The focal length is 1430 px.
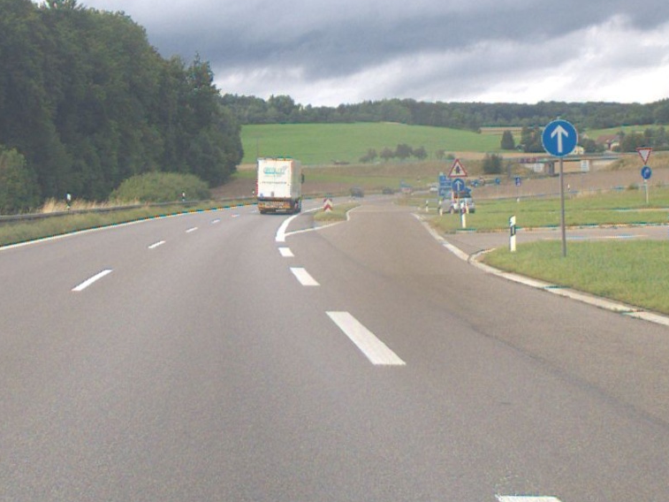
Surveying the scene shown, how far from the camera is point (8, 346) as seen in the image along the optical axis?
13.9m

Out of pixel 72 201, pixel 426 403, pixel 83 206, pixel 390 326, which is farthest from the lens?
pixel 83 206

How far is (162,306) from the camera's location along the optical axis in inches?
753

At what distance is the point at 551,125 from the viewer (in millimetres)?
30311

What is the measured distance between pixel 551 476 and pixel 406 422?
6.24 feet

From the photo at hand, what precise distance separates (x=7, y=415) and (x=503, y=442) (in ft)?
10.9

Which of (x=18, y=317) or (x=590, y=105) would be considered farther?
(x=590, y=105)

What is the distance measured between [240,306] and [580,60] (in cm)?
1354

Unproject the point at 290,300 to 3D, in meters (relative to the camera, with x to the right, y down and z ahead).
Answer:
(-0.65, 0.68, 20.95)

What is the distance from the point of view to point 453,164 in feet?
252

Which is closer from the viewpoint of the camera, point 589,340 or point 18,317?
point 589,340

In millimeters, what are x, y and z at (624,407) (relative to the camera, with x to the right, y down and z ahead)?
(2111, 1086, 10644)

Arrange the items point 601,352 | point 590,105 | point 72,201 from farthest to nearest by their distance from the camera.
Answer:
1. point 72,201
2. point 590,105
3. point 601,352

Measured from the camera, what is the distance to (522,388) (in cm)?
1161

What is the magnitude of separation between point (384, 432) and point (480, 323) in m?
8.20

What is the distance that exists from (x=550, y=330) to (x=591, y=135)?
46.4 feet

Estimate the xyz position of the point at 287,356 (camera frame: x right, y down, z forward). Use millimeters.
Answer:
(-449, 953, 13616)

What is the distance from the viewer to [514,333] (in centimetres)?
1600

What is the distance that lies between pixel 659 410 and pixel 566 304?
9837 mm

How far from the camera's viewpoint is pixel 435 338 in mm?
15539

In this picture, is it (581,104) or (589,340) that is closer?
(589,340)

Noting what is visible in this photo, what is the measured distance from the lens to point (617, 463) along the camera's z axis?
843 centimetres

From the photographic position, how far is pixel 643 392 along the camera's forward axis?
37.4 feet
